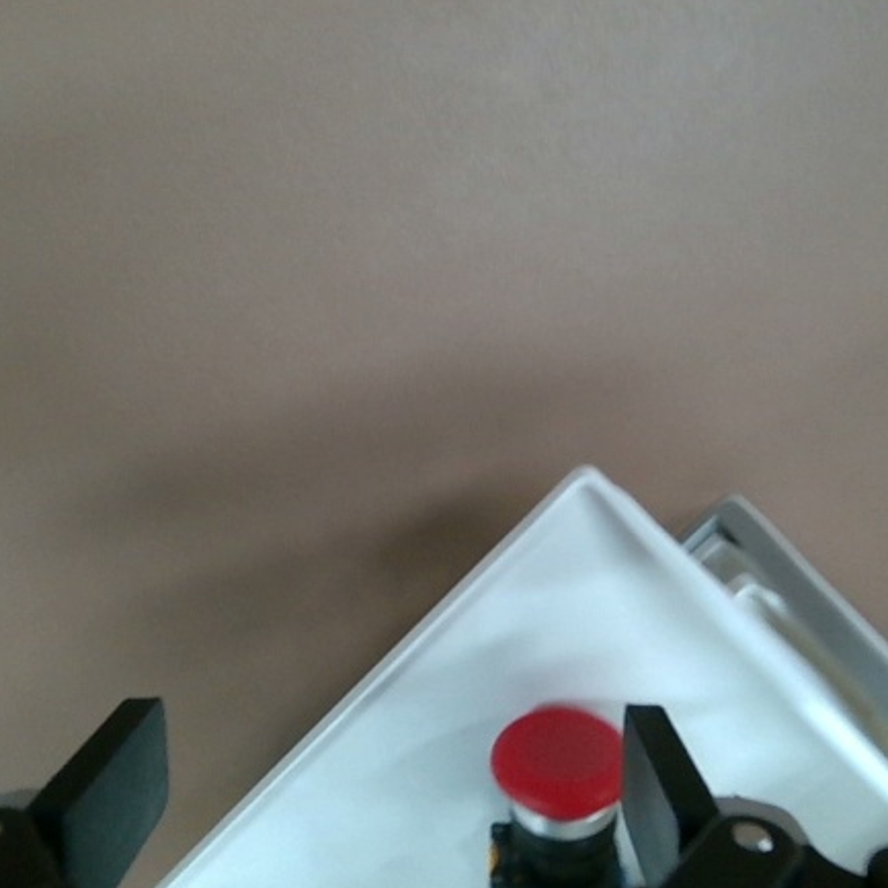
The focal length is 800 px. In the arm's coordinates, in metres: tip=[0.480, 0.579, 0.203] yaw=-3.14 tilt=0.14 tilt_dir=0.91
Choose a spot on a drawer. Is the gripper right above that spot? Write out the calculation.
Drawer: at (411, 763)
Where the gripper would land: (464, 466)
Error right in the image ≈ -0.010 m
Error up in the image ≈ -0.070 m
Image right, in the arm's axes = (cos(yaw), sin(yaw)) = (cos(-3.14), sin(-3.14)) = (-1.000, -0.002)
Image up, in the arm's axes = (-sin(yaw), cos(yaw)) = (0.002, -1.000)
Move = error right × image right + error up × image up = -0.010 × (-1.000, -0.002) + (-0.070) × (0.002, -1.000) = (0.010, 0.070) m
Goal = tip + move = (0.480, 0.579) + (0.010, 0.070) = (0.490, 0.649) m
Length of the move = √(0.010² + 0.070²) = 0.071 m
Lined up (within 0.02 m)? 0.071 ≥ 0.02, so no
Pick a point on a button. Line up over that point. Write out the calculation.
Button: at (558, 790)
Where the gripper would land: (464, 466)
Error right in the image ≈ 0.037 m
Error up in the image ≈ -0.056 m
Image right, in the arm's axes = (cos(yaw), sin(yaw)) = (cos(-3.14), sin(-3.14)) = (-1.000, -0.002)
Image up, in the arm's axes = (-sin(yaw), cos(yaw)) = (0.002, -1.000)
Move = error right × image right + error up × image up = 0.037 × (-1.000, -0.002) + (-0.056) × (0.002, -1.000) = (-0.037, 0.056) m
Goal = tip + move = (0.480, 0.579) + (-0.037, 0.056) = (0.443, 0.635) m
Length of the move = √((-0.037)² + 0.056²) = 0.067 m
Lined up before the move (within 0.02 m)? 0.067 ≥ 0.02, so no
